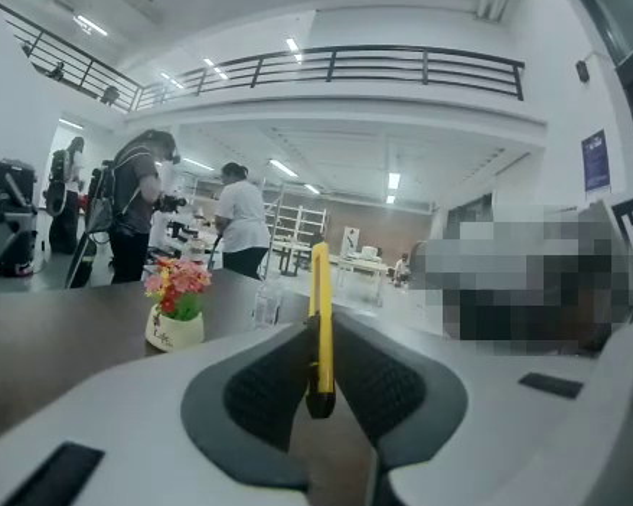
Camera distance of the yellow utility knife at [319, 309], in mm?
roughly 120 millimeters
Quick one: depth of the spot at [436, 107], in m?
roughly 1.796 meters
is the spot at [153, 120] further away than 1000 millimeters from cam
yep
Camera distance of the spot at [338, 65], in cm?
roughly 220.1 centimeters
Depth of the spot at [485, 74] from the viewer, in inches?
roughly 66.7 inches
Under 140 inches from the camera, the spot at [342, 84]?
yep
